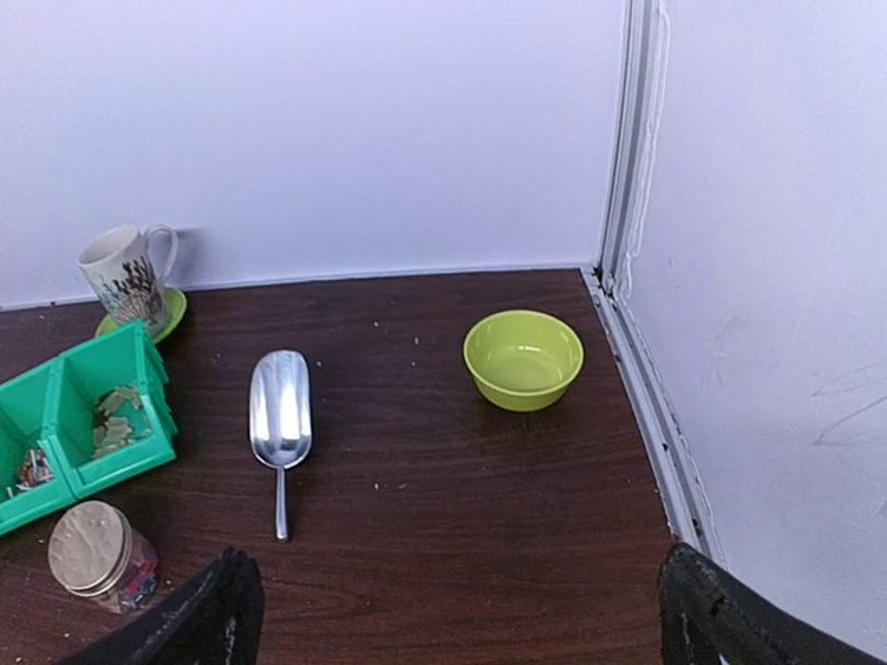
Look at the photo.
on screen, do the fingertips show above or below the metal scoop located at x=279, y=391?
below
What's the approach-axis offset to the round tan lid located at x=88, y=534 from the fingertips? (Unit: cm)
12.4 centimeters
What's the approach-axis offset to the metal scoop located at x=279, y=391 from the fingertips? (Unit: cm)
28.9 centimeters
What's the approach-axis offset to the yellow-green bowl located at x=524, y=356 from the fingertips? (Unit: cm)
36.8 centimeters
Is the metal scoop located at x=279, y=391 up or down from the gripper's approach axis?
down
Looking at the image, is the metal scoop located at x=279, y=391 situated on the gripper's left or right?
left
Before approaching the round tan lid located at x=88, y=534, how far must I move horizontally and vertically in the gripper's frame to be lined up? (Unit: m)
0.296 meters left, 0.176 meters down
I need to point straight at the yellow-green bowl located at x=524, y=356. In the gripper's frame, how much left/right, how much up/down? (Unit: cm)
7.3 centimeters right, 13.2 centimeters down
